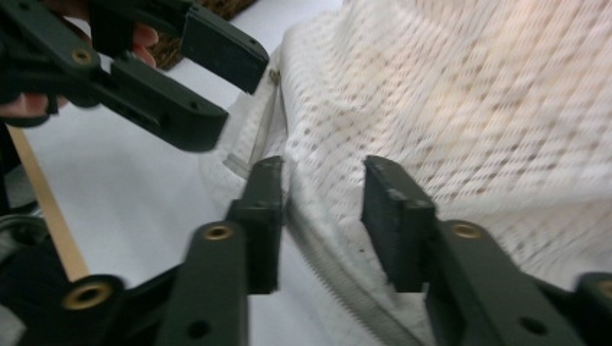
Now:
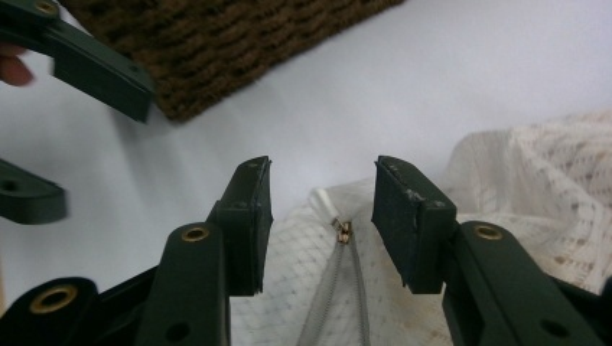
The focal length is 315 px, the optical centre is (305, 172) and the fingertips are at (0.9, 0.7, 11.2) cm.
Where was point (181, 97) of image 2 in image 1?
[162, 46]
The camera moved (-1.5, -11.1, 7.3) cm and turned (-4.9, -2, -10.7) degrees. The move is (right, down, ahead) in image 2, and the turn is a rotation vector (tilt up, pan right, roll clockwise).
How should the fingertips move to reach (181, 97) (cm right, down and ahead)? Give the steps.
In image 1: (162, 46)
Lens distortion: small
With the camera's turn undone = (162, 46) rotated by (4.9, 2, 10.7) degrees = (198, -9)
Shift in y = -9 - 97 = -106 px
Pixels from centre = -9 - 172 = -181 px
Depth = (focal length · move down - pixels from centre · move ahead) / shift = (315 · (-11.1) - (-181) · 7.3) / (-106) = (-3496.5 - (-1321.3)) / (-106) = -2175.2 / (-106) = 20.5 cm
Right of the camera = (x - centre x) · depth / focal length = (181 - 305) · 20.5 / 315 = -8.1 cm
Down from the camera = (y - centre y) · depth / focal length = (97 - 172) · 20.5 / 315 = -4.9 cm
From the fingertips = (right, down, depth) - fingertips = (-8.1, -4.9, 20.5) - (0.9, 0.7, 11.2) = (-9.0, -5.6, 9.3) cm
Between the fingers? no
